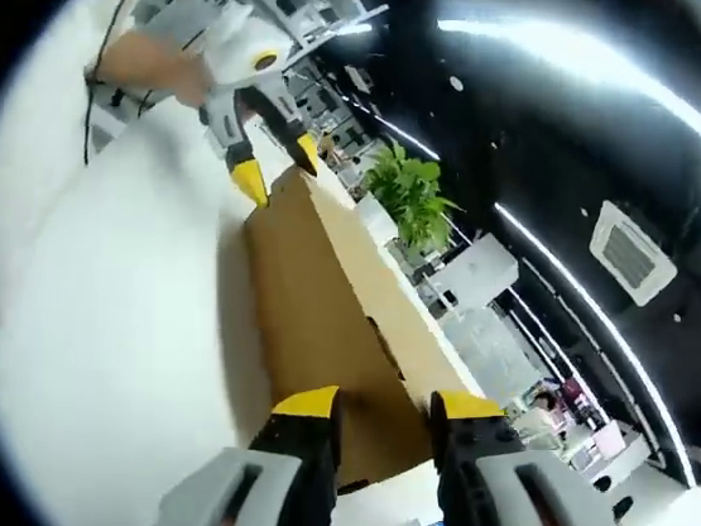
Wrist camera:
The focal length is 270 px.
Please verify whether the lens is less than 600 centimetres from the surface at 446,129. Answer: yes
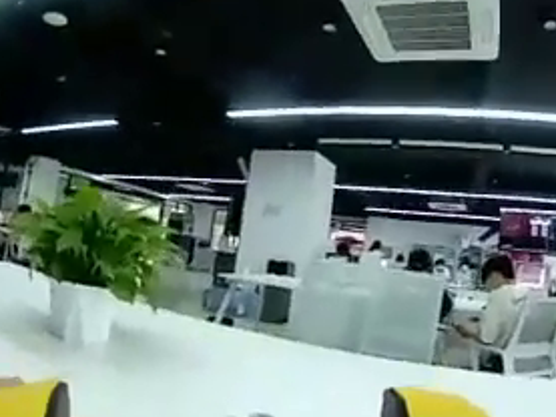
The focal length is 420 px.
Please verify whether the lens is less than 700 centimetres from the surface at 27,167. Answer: yes
